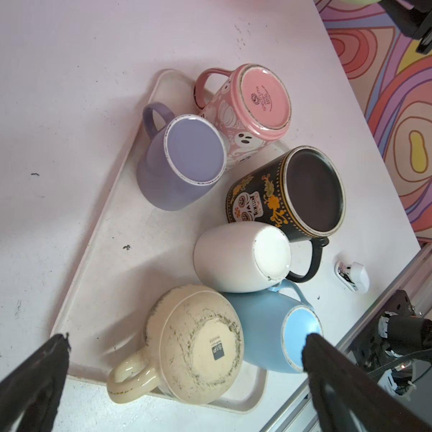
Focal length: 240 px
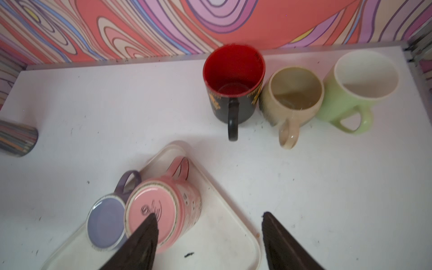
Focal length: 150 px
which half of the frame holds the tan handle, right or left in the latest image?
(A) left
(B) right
B
